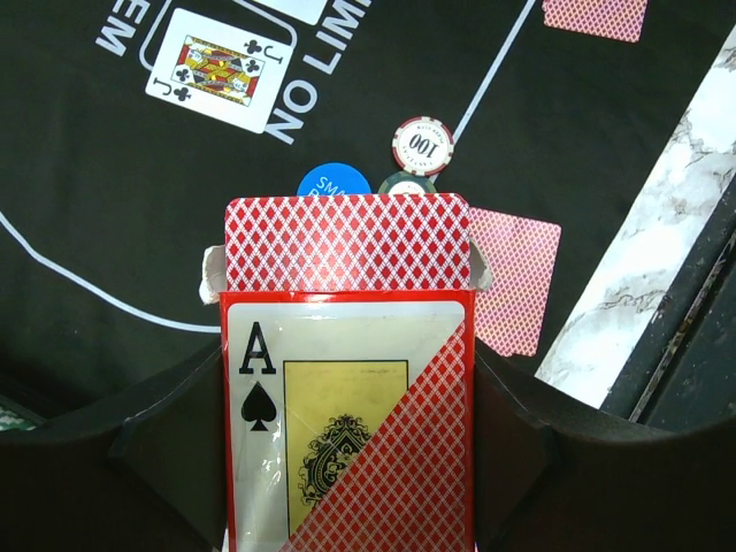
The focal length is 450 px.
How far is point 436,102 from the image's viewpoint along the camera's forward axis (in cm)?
29.8

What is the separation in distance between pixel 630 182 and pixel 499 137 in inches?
3.56

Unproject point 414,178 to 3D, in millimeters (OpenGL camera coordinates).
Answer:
(28, 67, -296)

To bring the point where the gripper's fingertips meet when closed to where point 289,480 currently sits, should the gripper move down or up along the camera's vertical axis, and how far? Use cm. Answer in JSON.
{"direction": "down", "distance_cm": 3.1}

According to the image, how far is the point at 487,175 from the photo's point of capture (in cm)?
29.6

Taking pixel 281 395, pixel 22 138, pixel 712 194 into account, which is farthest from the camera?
pixel 22 138

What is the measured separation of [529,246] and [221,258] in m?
0.228

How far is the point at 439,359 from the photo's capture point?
0.110m

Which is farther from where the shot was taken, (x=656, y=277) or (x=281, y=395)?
(x=656, y=277)

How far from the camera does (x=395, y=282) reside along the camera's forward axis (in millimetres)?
112

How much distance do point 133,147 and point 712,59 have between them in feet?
1.276

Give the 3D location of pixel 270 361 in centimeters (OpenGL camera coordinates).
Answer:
(-2.5, -2.0, -11.2)

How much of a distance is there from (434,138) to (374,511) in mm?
240

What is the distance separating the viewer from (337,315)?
11.1 cm

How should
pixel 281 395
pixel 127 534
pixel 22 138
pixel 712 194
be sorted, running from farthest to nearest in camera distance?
pixel 22 138, pixel 712 194, pixel 281 395, pixel 127 534

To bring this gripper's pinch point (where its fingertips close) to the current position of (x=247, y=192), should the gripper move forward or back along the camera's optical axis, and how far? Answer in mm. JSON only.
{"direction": "forward", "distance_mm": 154}

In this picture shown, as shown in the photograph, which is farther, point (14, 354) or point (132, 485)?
point (14, 354)

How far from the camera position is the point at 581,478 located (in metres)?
0.057

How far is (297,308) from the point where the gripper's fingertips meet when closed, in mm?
41

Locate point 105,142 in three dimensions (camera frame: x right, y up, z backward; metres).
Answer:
(-0.184, 0.096, -0.308)

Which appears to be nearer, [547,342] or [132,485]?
[132,485]

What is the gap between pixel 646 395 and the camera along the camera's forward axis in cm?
29.7

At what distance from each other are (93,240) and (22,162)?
7.5cm

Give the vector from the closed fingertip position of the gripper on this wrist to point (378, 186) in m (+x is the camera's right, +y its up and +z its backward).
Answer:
(0.011, 0.081, -0.150)

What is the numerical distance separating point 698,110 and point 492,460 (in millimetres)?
307

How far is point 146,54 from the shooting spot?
0.307 m

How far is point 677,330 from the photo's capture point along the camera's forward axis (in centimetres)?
29.8
